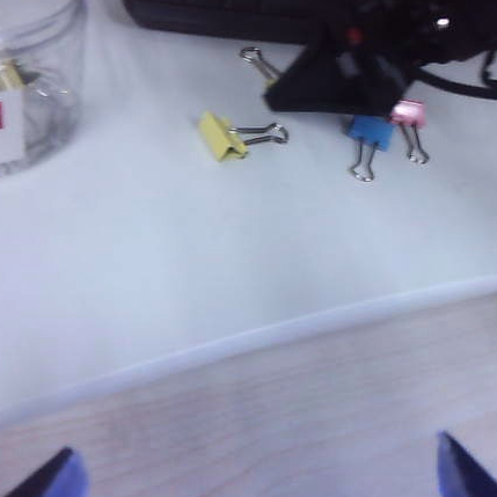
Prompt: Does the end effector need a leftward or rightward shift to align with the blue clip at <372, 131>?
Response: right

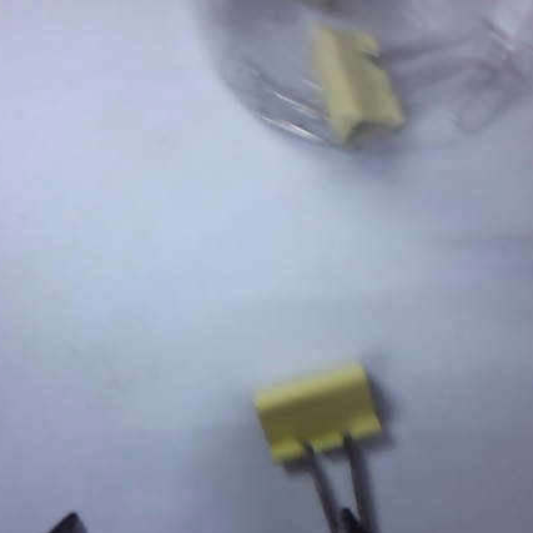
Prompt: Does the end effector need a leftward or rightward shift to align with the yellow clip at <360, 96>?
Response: right

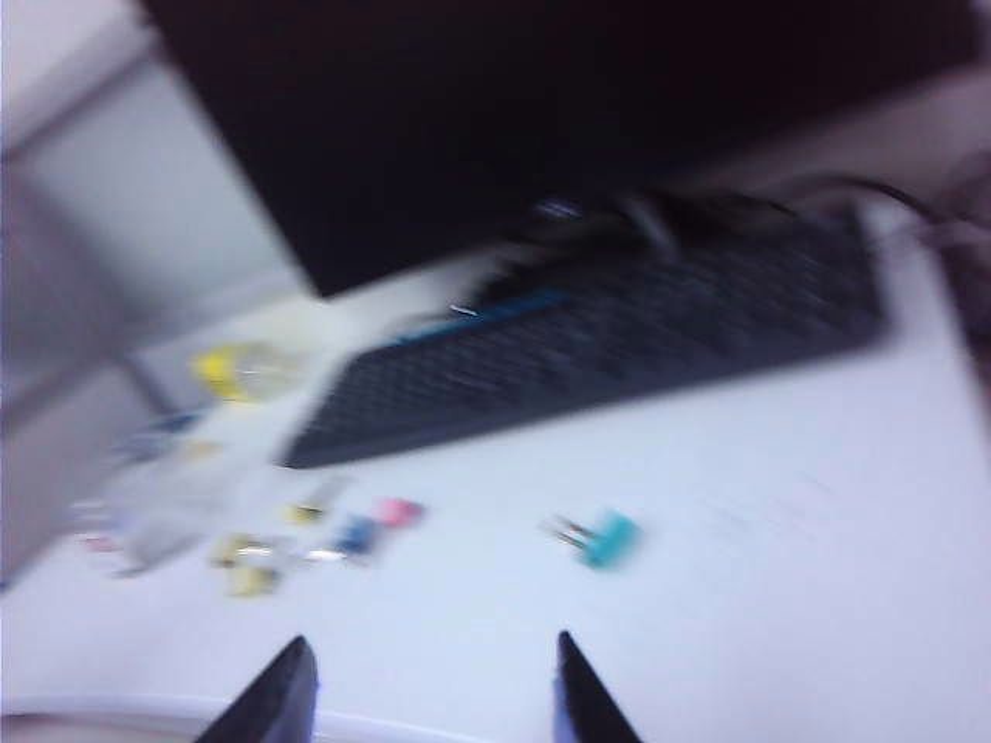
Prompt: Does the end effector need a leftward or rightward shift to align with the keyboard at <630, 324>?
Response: right

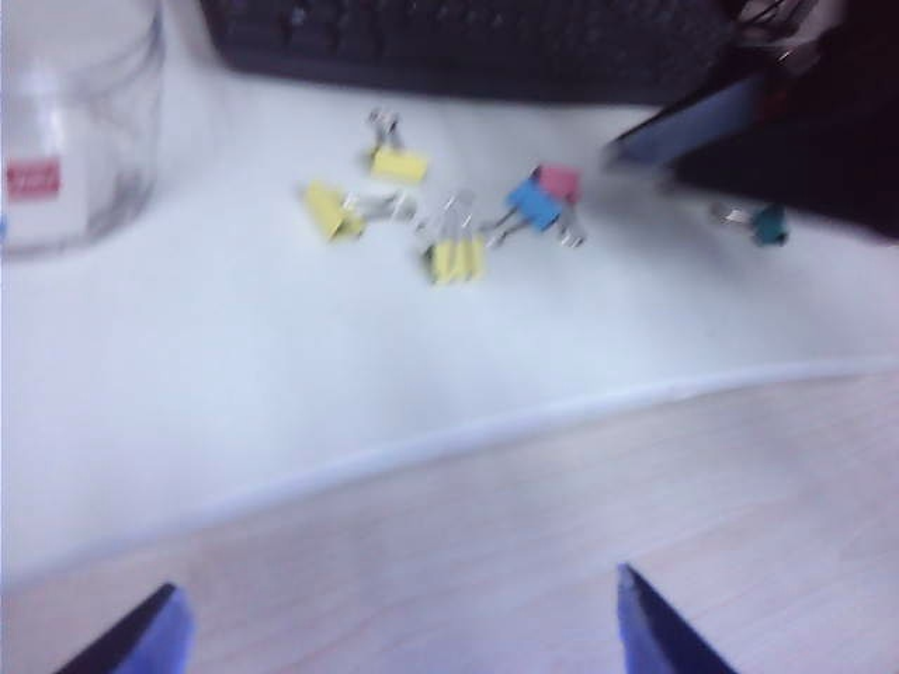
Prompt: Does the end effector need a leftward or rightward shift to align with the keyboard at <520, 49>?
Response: right

